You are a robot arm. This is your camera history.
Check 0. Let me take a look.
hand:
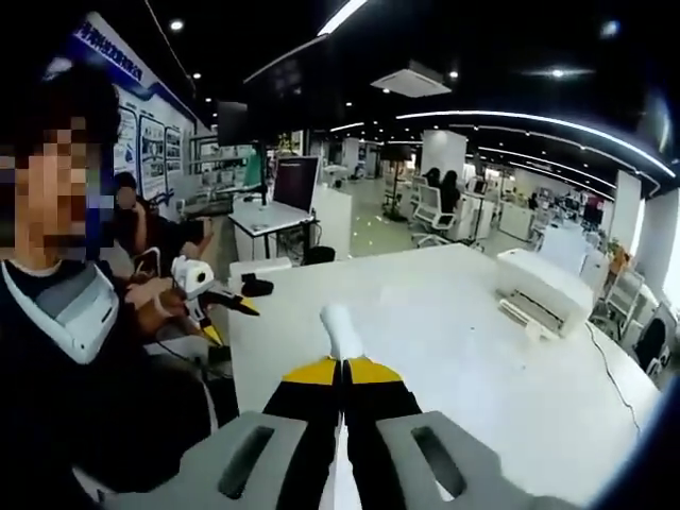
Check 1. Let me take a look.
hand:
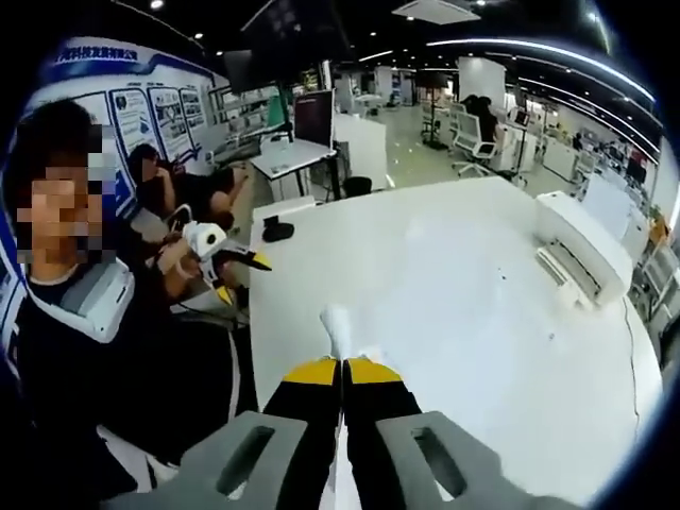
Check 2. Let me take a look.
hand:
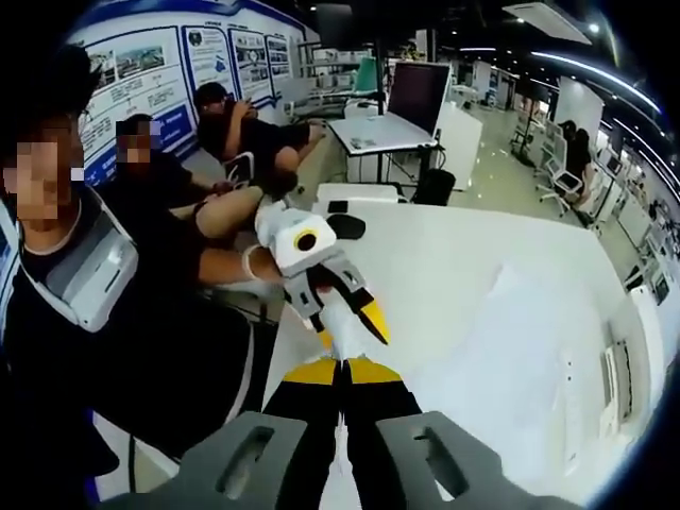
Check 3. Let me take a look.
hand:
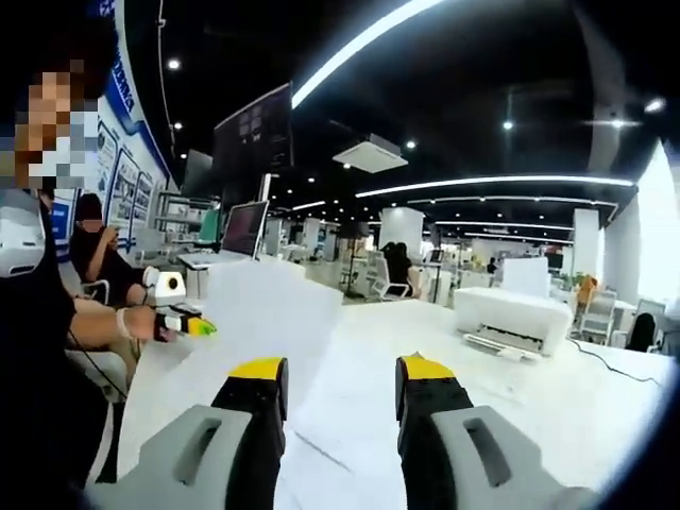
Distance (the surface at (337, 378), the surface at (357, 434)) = 146 mm.
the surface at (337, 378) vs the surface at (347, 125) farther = The surface at (347, 125).
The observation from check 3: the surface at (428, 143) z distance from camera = 3015 mm.
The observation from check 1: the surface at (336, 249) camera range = 583 mm.
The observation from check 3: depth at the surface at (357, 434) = 227 mm.
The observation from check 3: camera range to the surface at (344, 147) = 3428 mm.
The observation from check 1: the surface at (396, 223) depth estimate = 641 mm.
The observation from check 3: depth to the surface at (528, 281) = 666 mm.
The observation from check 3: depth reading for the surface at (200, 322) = 296 mm.
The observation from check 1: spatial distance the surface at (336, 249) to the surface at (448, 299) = 306 mm.
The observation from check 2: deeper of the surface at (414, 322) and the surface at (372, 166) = The surface at (372, 166).
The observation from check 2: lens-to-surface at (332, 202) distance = 593 mm.
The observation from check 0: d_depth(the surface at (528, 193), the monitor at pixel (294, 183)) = 2970 mm.
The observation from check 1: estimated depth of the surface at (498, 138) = 2264 mm.
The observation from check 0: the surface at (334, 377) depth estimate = 85 mm.
